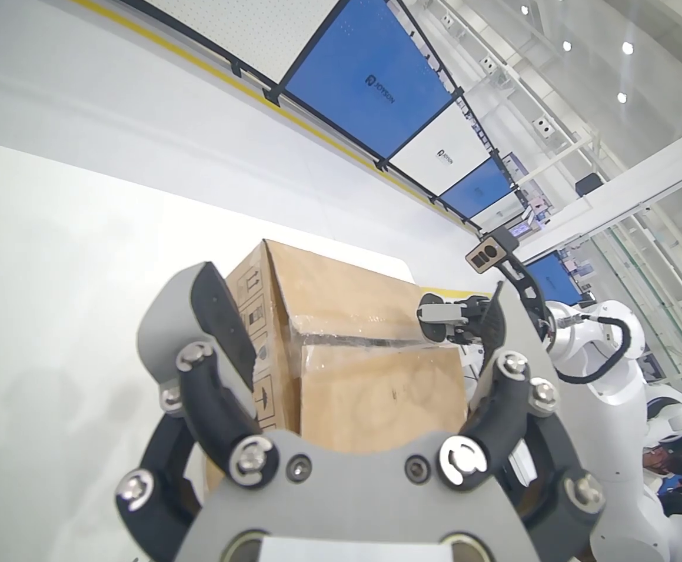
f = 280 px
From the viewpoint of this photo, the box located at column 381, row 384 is 12 in away.
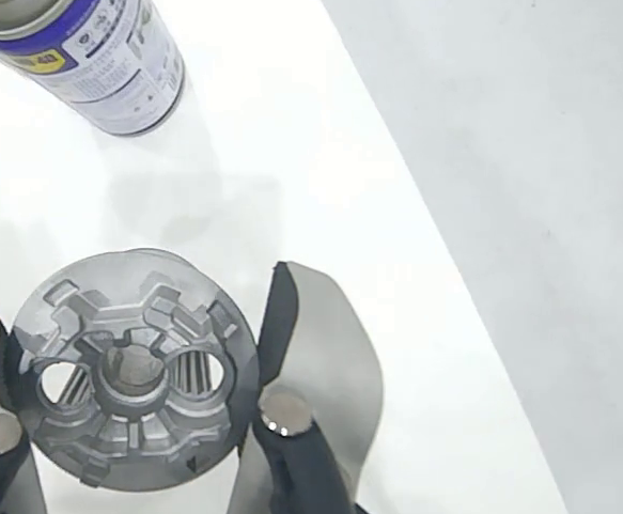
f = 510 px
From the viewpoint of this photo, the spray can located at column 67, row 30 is 5 in away.
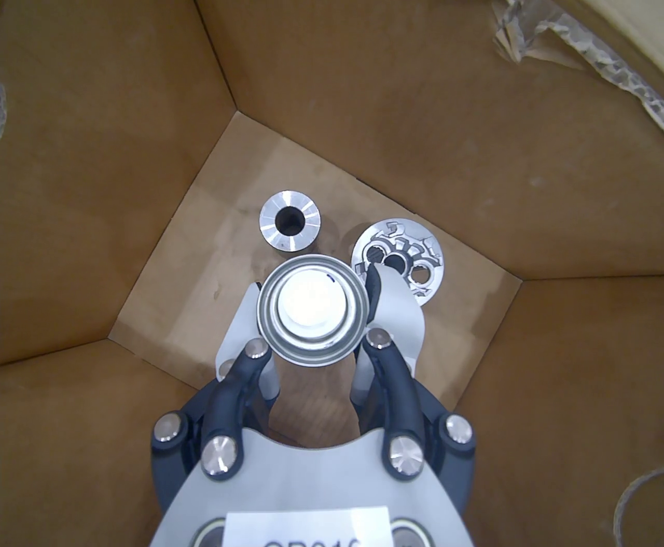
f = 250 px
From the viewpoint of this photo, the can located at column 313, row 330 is 4 in away.
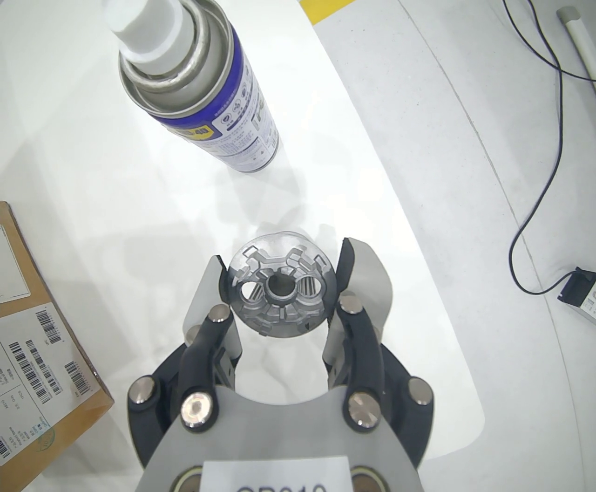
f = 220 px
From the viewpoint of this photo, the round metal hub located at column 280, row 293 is 4 in away.
